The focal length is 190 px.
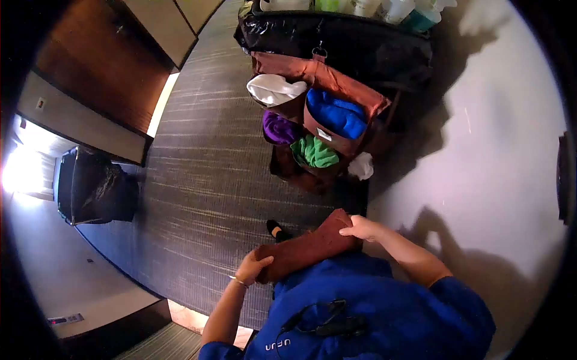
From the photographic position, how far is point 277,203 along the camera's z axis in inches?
50.30

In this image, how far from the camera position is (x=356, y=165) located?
763 millimetres

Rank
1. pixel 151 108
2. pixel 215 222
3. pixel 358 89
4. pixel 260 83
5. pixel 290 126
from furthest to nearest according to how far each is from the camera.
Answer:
pixel 151 108 > pixel 215 222 > pixel 290 126 > pixel 260 83 > pixel 358 89

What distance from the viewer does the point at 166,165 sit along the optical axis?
1.401m

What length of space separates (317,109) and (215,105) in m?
1.344

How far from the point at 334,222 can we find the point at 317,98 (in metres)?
0.328

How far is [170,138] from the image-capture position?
143.3 centimetres

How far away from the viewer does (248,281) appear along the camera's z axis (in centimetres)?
38.9

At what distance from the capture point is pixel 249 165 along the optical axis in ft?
4.475

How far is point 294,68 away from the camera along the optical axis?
0.404 meters

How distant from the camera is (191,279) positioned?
1.229 meters

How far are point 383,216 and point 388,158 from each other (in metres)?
0.318

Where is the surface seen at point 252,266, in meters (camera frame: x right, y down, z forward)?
(-0.096, 0.221, 0.419)

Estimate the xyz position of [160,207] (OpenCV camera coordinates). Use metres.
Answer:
(-1.120, 0.252, 1.296)

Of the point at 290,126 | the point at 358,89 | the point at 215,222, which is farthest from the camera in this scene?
the point at 215,222

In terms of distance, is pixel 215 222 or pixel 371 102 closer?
pixel 371 102

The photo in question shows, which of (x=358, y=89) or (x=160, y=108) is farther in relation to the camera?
(x=160, y=108)

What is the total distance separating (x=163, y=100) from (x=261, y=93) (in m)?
1.784

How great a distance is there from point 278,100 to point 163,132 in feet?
5.198

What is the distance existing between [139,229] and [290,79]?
5.868 feet

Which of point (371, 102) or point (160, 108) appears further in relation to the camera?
point (160, 108)

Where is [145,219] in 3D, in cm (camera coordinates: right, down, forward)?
(-131.3, 38.1, 125.7)

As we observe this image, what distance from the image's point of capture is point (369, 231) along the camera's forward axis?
1.350 ft
